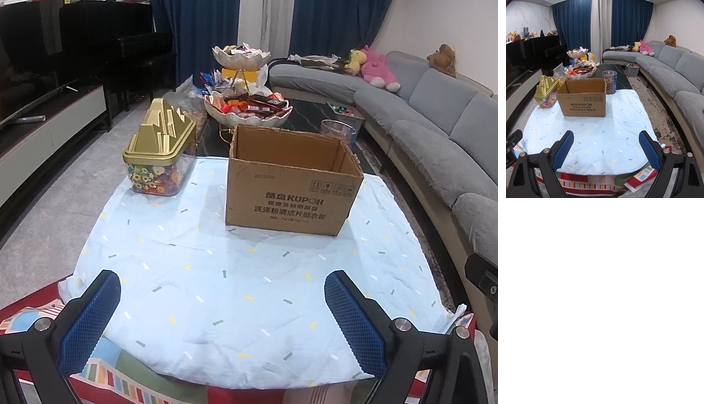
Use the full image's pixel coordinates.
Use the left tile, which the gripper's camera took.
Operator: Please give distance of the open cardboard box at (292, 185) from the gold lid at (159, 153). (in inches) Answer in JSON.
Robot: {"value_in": 10.6}
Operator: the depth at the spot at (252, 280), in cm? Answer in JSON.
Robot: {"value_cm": 39.3}
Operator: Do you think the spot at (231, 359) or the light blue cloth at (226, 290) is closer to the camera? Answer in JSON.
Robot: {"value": "spot at (231, 359)"}
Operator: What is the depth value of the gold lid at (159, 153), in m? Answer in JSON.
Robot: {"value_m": 0.471}
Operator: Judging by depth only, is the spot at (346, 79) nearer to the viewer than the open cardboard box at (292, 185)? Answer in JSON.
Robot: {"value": false}
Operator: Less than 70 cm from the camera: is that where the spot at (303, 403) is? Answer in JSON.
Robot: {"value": true}
